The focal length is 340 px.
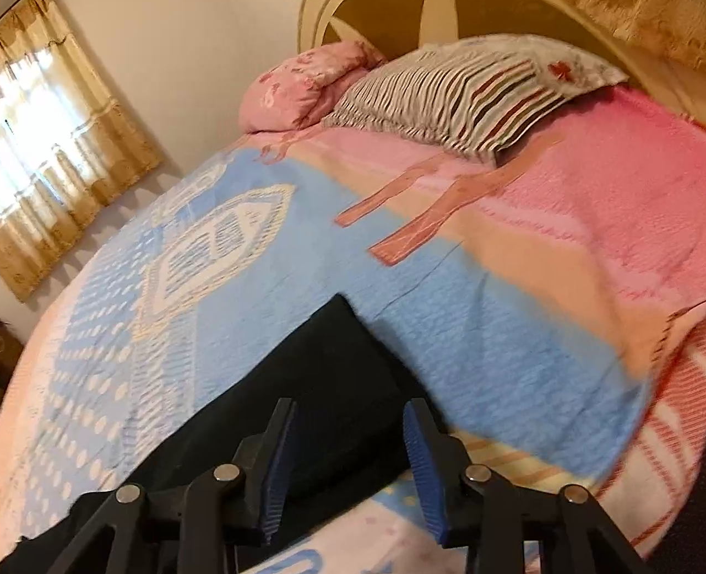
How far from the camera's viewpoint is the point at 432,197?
0.33 m

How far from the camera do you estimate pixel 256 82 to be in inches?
42.03

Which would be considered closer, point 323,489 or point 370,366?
point 323,489

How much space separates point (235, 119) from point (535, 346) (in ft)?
7.83

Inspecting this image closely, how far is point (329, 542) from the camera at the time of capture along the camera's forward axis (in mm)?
123

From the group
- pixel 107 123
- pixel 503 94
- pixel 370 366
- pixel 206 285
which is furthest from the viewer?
pixel 107 123

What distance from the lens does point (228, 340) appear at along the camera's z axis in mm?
323

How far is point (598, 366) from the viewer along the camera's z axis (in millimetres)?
119

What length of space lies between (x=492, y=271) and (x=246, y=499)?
0.616 feet

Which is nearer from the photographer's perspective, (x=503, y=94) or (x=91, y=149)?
(x=503, y=94)

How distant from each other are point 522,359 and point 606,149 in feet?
0.94

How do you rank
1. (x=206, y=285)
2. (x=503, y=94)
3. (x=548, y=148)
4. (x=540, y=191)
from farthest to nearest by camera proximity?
(x=206, y=285), (x=503, y=94), (x=548, y=148), (x=540, y=191)

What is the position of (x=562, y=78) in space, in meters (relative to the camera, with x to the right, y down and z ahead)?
(0.311, -0.323, 0.362)

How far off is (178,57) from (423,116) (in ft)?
6.97

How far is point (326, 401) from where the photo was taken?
0.16 meters

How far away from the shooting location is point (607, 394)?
108 mm

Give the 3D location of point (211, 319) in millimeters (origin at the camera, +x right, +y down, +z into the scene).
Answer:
(-168, 36, 375)

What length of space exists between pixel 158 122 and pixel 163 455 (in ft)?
7.54

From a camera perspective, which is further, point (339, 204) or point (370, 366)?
point (339, 204)

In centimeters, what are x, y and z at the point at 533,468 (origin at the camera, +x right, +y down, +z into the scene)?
(7.2, 7.0, 10.5)

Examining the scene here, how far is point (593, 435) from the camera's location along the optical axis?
3.94 inches

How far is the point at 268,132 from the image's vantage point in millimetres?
1036
